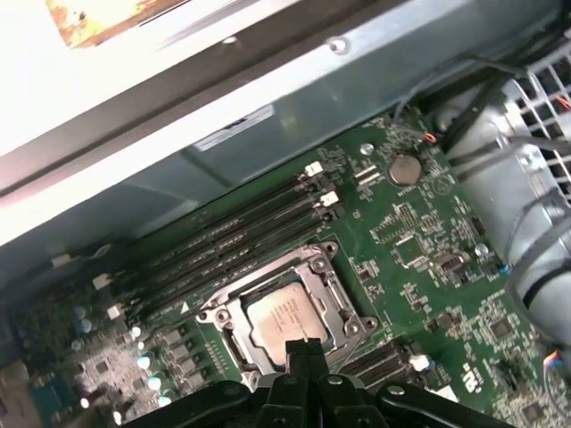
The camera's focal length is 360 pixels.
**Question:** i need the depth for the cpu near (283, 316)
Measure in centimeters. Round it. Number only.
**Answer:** 22

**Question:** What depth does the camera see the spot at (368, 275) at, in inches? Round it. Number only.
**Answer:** 9

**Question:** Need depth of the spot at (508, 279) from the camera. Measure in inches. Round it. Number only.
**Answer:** 8

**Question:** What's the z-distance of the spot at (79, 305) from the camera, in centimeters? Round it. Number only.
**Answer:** 23

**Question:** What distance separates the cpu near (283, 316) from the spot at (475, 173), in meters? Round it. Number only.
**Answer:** 0.17

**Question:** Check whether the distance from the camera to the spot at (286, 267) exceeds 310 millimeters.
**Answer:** No

